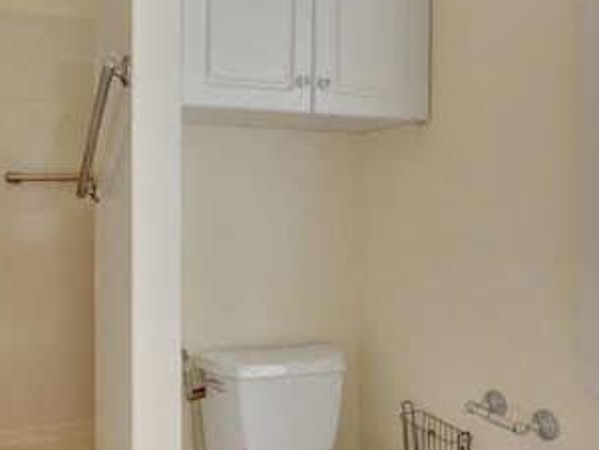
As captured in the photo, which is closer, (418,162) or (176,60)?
(176,60)

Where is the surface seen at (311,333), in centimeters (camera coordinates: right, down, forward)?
(2, 37, 200)

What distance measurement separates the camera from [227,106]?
4.98 ft

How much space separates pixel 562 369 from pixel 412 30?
99 cm

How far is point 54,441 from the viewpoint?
252 cm

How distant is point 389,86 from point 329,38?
0.23 meters

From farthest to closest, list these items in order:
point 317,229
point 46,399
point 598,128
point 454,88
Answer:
point 46,399, point 317,229, point 454,88, point 598,128

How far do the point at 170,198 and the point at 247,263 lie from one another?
0.59m

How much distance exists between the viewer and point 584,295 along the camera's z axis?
1376 millimetres

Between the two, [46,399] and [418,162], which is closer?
[418,162]

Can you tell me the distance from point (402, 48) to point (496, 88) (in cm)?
31

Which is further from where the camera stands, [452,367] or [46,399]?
[46,399]

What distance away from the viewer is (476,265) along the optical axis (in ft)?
5.40

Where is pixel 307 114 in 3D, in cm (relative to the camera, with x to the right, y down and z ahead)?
(1, -32, 164)

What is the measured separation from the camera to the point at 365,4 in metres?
1.68

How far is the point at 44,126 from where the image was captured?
2479 mm

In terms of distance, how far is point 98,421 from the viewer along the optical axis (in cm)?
186

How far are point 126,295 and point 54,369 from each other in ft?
4.78

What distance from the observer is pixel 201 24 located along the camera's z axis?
1.47m

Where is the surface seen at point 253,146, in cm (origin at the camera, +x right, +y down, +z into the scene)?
(-16, -27, 190)

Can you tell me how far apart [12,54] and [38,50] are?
0.12m

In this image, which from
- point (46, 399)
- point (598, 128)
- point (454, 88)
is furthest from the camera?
point (46, 399)

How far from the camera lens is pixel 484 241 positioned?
1.62 m
